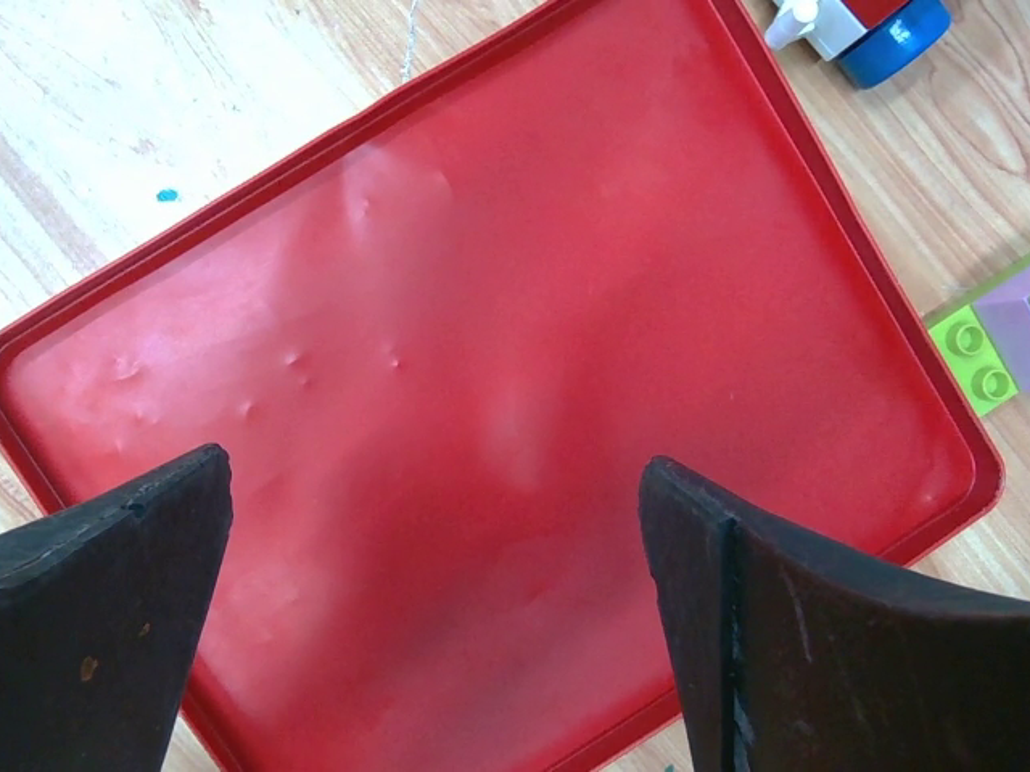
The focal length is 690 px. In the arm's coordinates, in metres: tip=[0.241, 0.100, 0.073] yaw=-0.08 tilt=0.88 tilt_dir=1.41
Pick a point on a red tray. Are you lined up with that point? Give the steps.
Red tray: at (546, 285)
Going straight down, the gripper lands at: (426, 442)
Gap right in the picture ~ 0.037 m
Gap up in the picture ~ 0.047 m
Picture right, in the arm's axes = (cos(yaw), sin(yaw)) = (cos(-0.08), sin(-0.08)) = (0.997, -0.080)
Picture up, in the arm's axes = (-sin(yaw), cos(yaw)) = (0.080, 0.997)
Move = gap right * picture right + gap up * picture up = 0.037 * (0.997, -0.080) + 0.047 * (0.080, 0.997) = (0.041, 0.044) m
Target = tip + move = (0.241, 0.100) + (0.041, 0.044) = (0.282, 0.144) m
Distance to move = sqrt(0.041**2 + 0.044**2) = 0.060 m
Lined up (within 0.02 m)? 0.060 >= 0.02, so no
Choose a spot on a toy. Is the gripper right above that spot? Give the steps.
Toy: at (868, 36)
Going straight down, the gripper lands at: (426, 442)
Gap right in the picture ~ 0.124 m
Gap up in the picture ~ 0.113 m
Picture right, in the arm's axes = (cos(yaw), sin(yaw)) = (cos(-0.08), sin(-0.08)) = (0.997, -0.080)
Picture up, in the arm's axes = (-sin(yaw), cos(yaw)) = (0.080, 0.997)
Move = gap right * picture right + gap up * picture up = 0.124 * (0.997, -0.080) + 0.113 * (0.080, 0.997) = (0.133, 0.103) m
Target = tip + move = (0.241, 0.100) + (0.133, 0.103) = (0.374, 0.203) m
Distance to move = sqrt(0.133**2 + 0.103**2) = 0.168 m
Lined up (within 0.02 m)? 0.168 >= 0.02, so no
